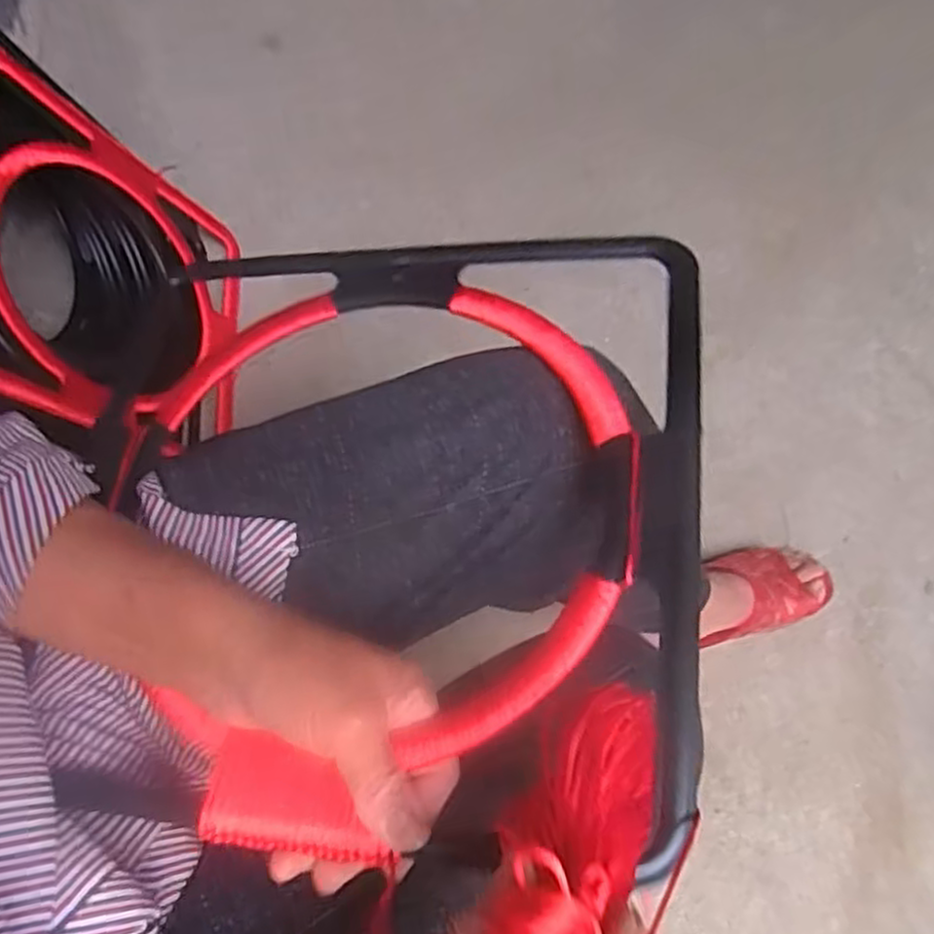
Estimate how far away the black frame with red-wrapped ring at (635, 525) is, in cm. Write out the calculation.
Endpoints: (379, 251), (379, 868)
True span ≈ 31.0 cm
Span in the image = 868 - 251 = 617 px
Focal length ≈ 740 px
Depth = focal length · true span / span in the image = 740 · 31.0 / 617 = 37.2 cm
